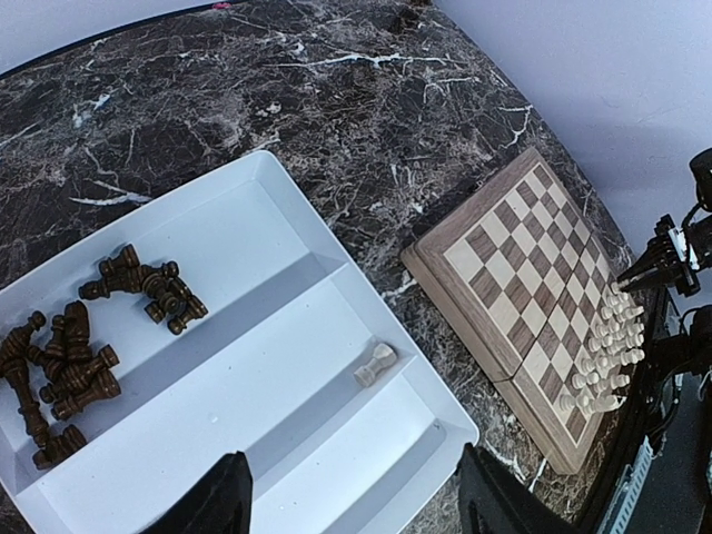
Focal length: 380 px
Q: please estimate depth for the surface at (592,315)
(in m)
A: Looks like 0.382 metres.
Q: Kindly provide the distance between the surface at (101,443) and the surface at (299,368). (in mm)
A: Looks like 143 millimetres.
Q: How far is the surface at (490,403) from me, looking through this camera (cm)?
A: Roughly 31.1 centimetres from the viewpoint.
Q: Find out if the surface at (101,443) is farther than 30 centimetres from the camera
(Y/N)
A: N
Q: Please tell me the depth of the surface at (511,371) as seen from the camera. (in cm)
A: Roughly 30.0 centimetres from the viewpoint.
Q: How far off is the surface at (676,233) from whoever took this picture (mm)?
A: I'd estimate 304 millimetres.
